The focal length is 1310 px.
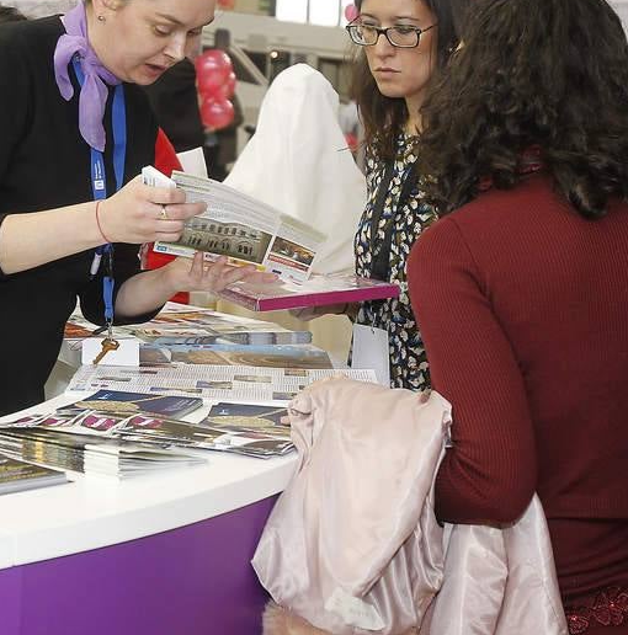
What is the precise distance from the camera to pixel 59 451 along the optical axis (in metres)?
1.78

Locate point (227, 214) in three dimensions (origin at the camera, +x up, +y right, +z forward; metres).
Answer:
(0.18, -0.15, 2.25)

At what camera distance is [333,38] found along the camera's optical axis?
927 cm

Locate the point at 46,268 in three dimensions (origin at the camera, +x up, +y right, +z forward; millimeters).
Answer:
(82, -450, 2193)

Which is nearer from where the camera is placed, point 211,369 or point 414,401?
point 414,401

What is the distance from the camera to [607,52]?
64.7 inches

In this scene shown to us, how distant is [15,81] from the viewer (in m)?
2.08

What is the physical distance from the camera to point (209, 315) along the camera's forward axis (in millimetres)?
3244

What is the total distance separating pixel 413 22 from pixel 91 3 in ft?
2.32

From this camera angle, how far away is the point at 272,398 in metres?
2.25

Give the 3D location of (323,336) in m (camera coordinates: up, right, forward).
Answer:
(-0.08, 0.04, 5.26)

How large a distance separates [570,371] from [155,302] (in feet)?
3.67

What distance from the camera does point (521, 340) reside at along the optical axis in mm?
1577

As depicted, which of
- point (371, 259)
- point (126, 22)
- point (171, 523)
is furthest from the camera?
point (371, 259)

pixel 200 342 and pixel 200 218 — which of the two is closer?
pixel 200 218

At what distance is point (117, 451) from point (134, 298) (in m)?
0.84

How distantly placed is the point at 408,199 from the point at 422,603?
1027mm

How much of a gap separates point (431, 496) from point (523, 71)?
538mm

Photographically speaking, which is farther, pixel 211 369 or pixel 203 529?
pixel 211 369

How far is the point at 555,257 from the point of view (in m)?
1.56

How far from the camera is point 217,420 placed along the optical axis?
2057 mm

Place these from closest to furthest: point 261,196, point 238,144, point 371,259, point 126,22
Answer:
point 126,22, point 371,259, point 261,196, point 238,144

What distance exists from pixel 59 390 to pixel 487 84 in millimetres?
1657
